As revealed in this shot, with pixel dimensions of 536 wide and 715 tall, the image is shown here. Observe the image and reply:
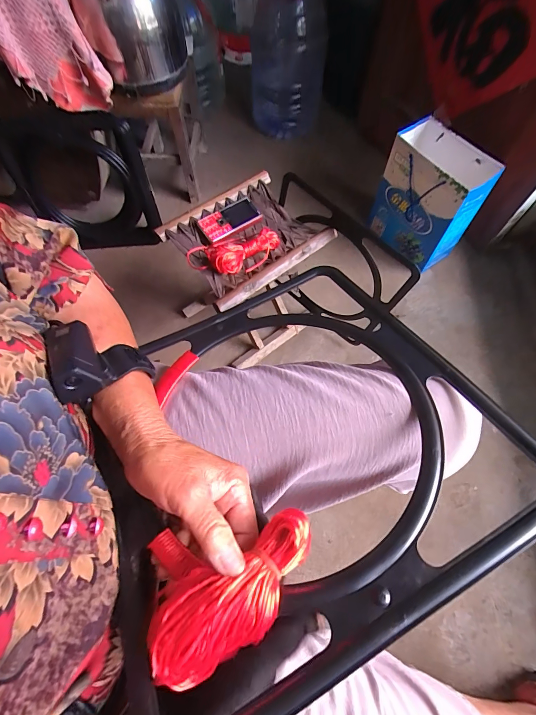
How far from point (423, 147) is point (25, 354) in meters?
0.99

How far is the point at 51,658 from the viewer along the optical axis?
0.20 meters

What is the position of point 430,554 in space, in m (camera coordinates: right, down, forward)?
(0.343, 0.414, 0.699)

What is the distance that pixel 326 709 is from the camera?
0.38m

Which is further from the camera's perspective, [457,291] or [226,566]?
[457,291]

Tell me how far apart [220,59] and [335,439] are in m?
1.70

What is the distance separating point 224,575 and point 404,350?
0.789 feet

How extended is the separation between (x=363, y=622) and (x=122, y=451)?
20.3 centimetres

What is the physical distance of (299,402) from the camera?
304 mm

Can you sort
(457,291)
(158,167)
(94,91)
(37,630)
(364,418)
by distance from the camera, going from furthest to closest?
(158,167) → (457,291) → (94,91) → (364,418) → (37,630)

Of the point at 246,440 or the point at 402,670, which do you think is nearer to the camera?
the point at 246,440

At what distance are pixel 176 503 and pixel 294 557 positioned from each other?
8.6 centimetres

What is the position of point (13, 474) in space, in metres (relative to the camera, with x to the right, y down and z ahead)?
(-0.151, 0.070, 0.198)

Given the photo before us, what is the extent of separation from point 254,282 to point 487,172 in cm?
65.9

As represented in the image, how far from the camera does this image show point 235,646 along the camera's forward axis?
206mm

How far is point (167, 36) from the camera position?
80.1cm

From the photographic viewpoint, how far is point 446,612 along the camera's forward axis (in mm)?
651

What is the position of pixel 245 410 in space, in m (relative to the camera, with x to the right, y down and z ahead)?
(-0.021, 0.049, 0.313)

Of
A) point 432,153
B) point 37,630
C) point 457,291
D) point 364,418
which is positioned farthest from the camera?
point 457,291

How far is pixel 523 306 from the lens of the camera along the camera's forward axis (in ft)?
3.01

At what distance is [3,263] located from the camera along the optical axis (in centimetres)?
26.3

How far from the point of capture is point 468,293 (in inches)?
38.62
